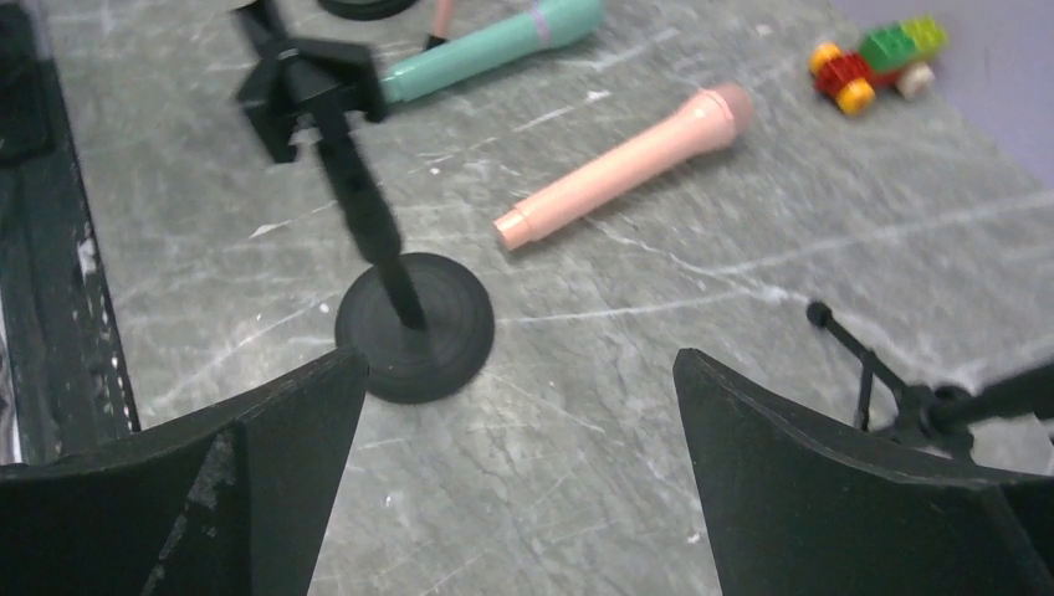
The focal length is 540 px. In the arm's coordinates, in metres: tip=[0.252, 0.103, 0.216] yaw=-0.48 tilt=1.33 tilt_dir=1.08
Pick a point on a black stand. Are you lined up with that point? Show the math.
Black stand: pixel (939, 412)
Going straight down, the gripper lands at: (520, 476)
Error right in the image ≈ 0.211 m
Error up in the image ≈ 0.017 m
Image right, in the arm's axes = (cos(yaw), sin(yaw)) = (cos(-0.48), sin(-0.48)) = (0.887, -0.462)
Image up, in the arm's axes = (-sin(yaw), cos(yaw)) = (0.462, 0.887)
Move = error right × image right + error up × image up = 0.211 × (0.887, -0.462) + 0.017 × (0.462, 0.887) = (0.195, -0.082) m
Goal = tip + move = (0.252, 0.103) + (0.195, -0.082) = (0.447, 0.021) m
Length of the move = √(0.195² + (-0.082)²) = 0.212 m
Lined up (within 0.02 m)? 0.212 ≥ 0.02, so no
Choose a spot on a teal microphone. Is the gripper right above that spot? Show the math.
Teal microphone: pixel (547, 27)
Going straight down, the gripper lands at: (520, 476)
Error right in the image ≈ 0.018 m
Error up in the image ≈ 0.375 m
Image right, in the arm's axes = (cos(yaw), sin(yaw)) = (cos(-0.48), sin(-0.48)) = (0.887, -0.462)
Image up, in the arm's axes = (-sin(yaw), cos(yaw)) = (0.462, 0.887)
Move = error right × image right + error up × image up = 0.018 × (0.887, -0.462) + 0.375 × (0.462, 0.887) = (0.189, 0.324) m
Goal = tip + move = (0.252, 0.103) + (0.189, 0.324) = (0.441, 0.427) m
Length of the move = √(0.189² + 0.324²) = 0.375 m
Lined up (within 0.02 m)? 0.375 ≥ 0.02, so no
